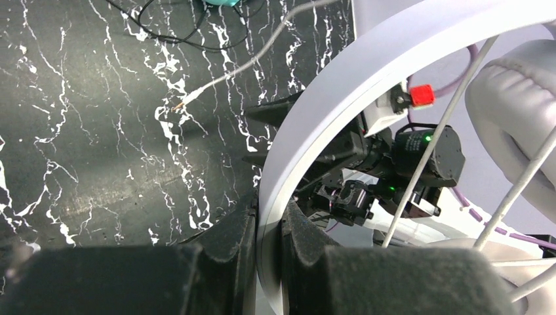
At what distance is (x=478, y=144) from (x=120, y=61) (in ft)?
2.37

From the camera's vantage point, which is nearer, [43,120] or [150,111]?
[43,120]

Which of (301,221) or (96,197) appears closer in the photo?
(301,221)

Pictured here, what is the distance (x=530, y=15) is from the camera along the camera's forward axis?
0.233ft

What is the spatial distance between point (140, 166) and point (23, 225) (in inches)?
5.74

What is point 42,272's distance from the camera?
1.23 inches

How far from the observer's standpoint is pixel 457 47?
73 millimetres

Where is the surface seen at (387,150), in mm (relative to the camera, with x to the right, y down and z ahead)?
(137, -12, 339)

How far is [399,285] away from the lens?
31mm

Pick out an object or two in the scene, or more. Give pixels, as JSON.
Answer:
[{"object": "wide white plastic band", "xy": [315, 131]}]

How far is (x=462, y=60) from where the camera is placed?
0.61 metres

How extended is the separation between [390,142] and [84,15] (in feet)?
1.35

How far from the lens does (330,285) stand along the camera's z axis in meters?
0.03

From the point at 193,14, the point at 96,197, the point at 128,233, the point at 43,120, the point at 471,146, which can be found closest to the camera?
the point at 43,120

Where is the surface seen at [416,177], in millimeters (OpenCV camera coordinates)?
(156, 19, 308)

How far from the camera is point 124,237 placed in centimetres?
40.2

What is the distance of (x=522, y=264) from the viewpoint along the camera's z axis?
38.1cm

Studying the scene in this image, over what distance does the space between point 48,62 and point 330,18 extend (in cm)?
55.3
